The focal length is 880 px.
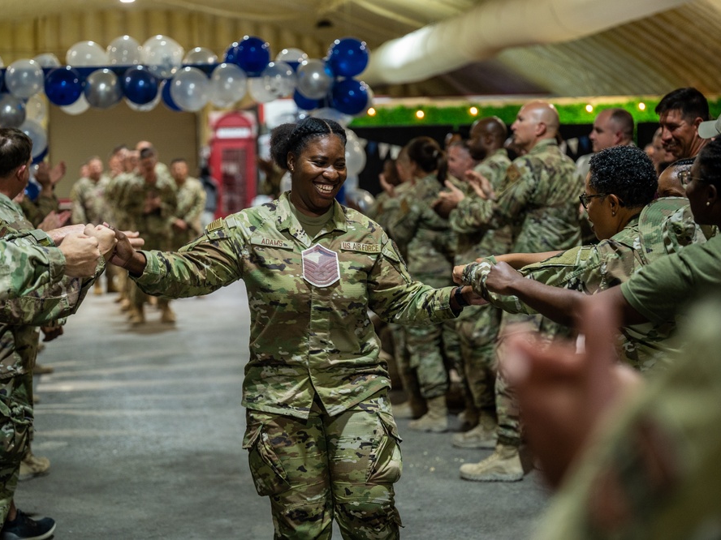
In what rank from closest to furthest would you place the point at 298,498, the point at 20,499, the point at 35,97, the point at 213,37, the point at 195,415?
the point at 298,498
the point at 20,499
the point at 195,415
the point at 35,97
the point at 213,37

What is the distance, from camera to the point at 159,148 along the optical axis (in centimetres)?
2396

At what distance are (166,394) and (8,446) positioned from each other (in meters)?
3.55

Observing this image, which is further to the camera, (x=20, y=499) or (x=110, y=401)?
(x=110, y=401)

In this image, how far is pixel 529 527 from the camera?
13.6ft

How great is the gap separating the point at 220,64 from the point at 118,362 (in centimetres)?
313

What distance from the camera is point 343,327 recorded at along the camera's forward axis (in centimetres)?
303

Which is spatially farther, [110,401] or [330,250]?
[110,401]

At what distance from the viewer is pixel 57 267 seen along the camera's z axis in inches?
95.6

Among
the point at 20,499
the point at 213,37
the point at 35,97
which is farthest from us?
the point at 213,37

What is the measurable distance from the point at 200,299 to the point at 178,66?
19.1 feet

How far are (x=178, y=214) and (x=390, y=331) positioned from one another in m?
5.10

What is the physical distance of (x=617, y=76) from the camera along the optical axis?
14.4 metres

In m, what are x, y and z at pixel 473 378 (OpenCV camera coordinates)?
(0.72, 0.69, 5.60)

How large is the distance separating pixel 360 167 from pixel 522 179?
169 inches

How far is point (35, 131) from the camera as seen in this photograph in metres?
7.80

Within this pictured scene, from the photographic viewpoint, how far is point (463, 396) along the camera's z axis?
6.71 metres

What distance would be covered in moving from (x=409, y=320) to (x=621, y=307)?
1.04 m

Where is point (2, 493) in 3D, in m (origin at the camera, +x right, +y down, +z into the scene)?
(-1.49, 0.93, 3.63)

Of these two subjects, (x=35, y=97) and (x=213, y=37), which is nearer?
(x=35, y=97)

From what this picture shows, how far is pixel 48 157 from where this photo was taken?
22.6m

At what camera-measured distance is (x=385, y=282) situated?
3111 millimetres

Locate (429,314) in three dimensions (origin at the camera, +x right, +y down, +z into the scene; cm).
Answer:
(24, 15, 304)
